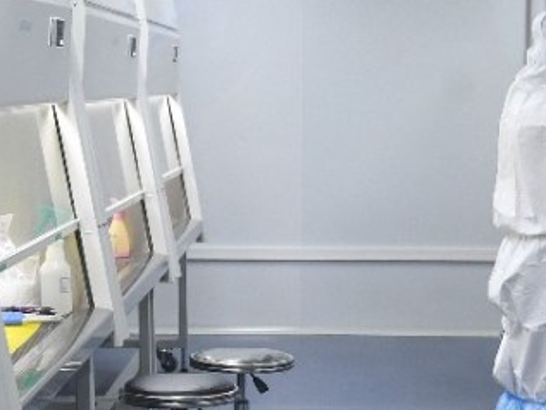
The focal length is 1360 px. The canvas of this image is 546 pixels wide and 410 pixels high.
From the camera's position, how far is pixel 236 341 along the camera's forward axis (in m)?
6.90

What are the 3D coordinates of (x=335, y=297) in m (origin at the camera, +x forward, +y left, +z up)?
(7.00, -0.32, -0.47)

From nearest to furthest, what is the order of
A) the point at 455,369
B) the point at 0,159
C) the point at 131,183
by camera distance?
the point at 0,159
the point at 131,183
the point at 455,369

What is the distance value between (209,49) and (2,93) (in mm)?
4215

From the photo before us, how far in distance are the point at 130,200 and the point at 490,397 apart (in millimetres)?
2120

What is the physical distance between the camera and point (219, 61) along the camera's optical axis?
22.4 ft

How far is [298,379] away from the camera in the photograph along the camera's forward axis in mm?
6106

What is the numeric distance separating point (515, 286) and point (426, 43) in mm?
2759

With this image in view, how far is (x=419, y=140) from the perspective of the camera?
6.80 m

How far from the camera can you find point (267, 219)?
695 cm

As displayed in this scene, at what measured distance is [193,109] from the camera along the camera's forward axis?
6.89 metres

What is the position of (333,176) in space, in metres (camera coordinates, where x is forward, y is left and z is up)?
(6.88, -0.31, 0.14)

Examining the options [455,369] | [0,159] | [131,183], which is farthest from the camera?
[455,369]

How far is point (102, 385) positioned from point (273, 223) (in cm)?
200

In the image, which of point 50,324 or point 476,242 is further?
point 476,242

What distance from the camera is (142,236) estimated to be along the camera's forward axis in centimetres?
470

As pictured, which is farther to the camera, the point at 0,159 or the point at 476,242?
the point at 476,242

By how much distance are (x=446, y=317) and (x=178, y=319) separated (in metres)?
1.38

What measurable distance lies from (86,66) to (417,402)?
8.68 feet

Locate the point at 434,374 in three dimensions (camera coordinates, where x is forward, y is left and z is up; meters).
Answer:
(6.15, -0.74, -0.77)

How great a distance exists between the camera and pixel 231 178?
22.8 feet

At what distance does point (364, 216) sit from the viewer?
272 inches

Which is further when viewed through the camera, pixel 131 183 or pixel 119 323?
pixel 131 183
